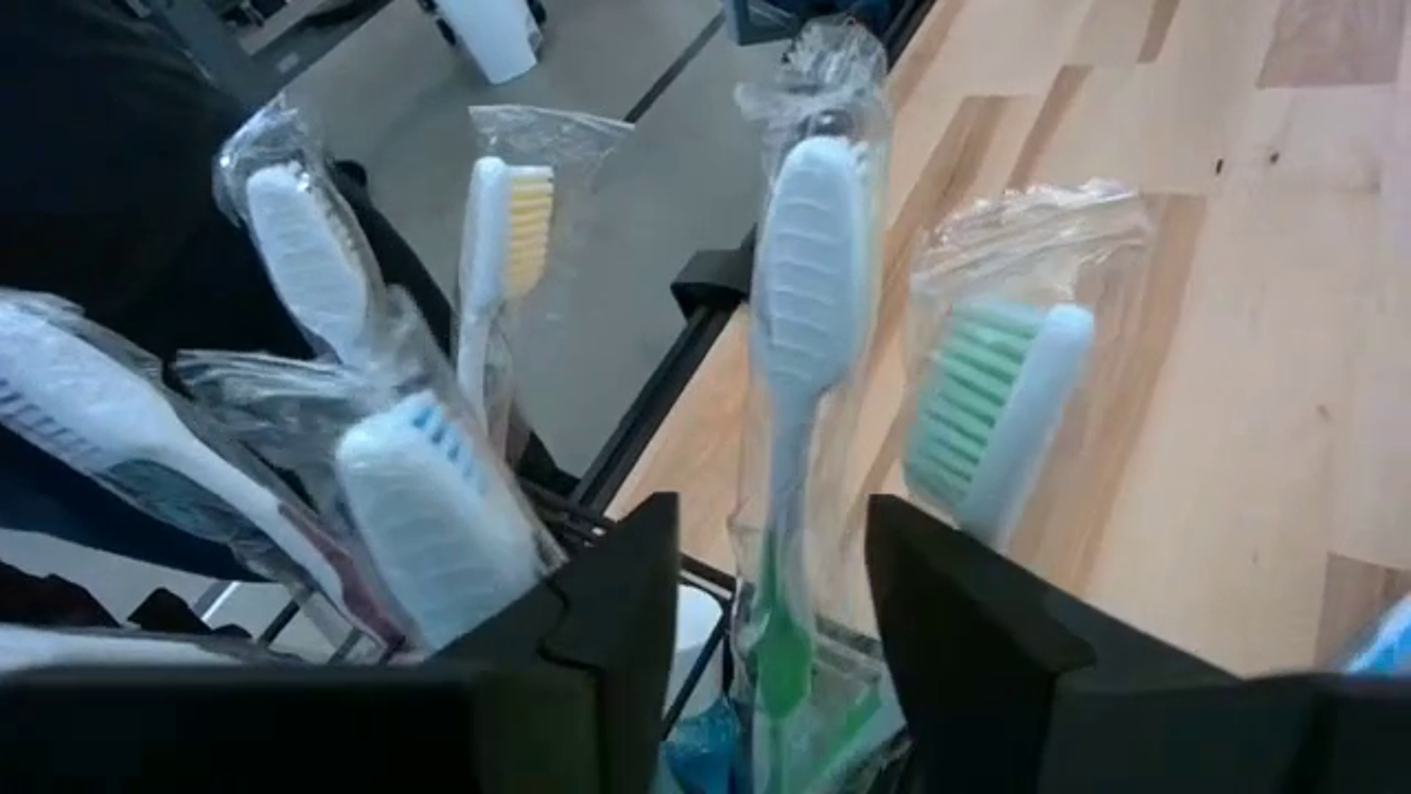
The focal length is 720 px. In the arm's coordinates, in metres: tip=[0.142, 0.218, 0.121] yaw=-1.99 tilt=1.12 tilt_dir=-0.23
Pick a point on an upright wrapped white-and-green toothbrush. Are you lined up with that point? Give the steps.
Upright wrapped white-and-green toothbrush: at (810, 290)
Going straight down, the gripper lands at: (911, 764)
Gap right in the picture ~ 0.014 m (as if seen from straight overhead; perspective puts the point's pixel left of the landing spot)
Gap up in the picture ~ 0.015 m
Picture right, in the arm's axes = (cos(yaw), sin(yaw)) = (cos(-1.99), sin(-1.99)) = (-0.407, -0.913)
Picture up, in the arm's axes = (-sin(yaw), cos(yaw)) = (0.913, -0.407)
Move = gap right * picture right + gap up * picture up = 0.014 * (-0.407, -0.913) + 0.015 * (0.913, -0.407) = (0.008, -0.019) m
New position = tip + move = (0.142, 0.218) + (0.008, -0.019) = (0.150, 0.199) m
Distance to move = sqrt(0.008**2 + (-0.019)**2) = 0.021 m
Lined up (within 0.02 m)? 0.021 >= 0.02, so no
